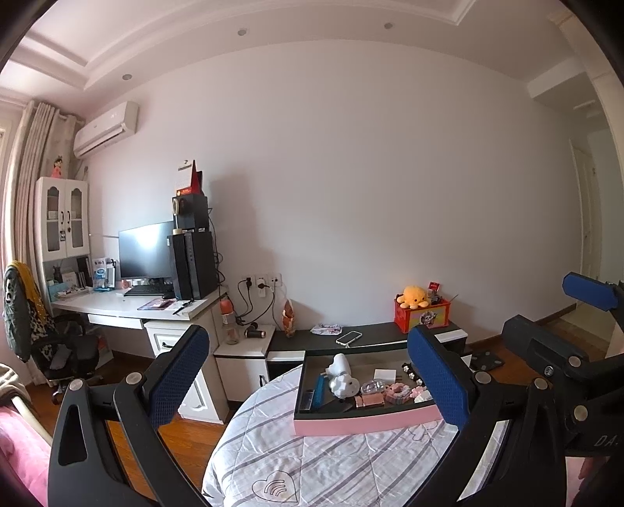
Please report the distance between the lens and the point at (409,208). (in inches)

Depth: 57.1 inches.

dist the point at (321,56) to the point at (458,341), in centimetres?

Straight line: 217.2 centimetres.

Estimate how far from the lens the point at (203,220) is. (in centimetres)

Estimated at 134.2 centimetres.

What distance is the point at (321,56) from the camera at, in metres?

1.353 metres or so.

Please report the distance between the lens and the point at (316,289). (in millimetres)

Close to 1521 millimetres.

